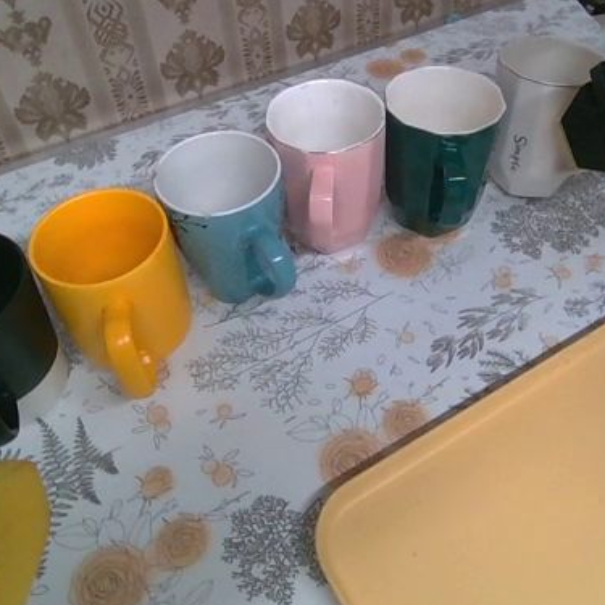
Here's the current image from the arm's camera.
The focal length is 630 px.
For the teal mug at x=446, y=110 to line up with the gripper, a person would need to move it in this view to the left.
Carrying the pale pink ceramic mug at x=325, y=125 to the teal mug at x=446, y=110 means a horizontal move to the right in the frame.
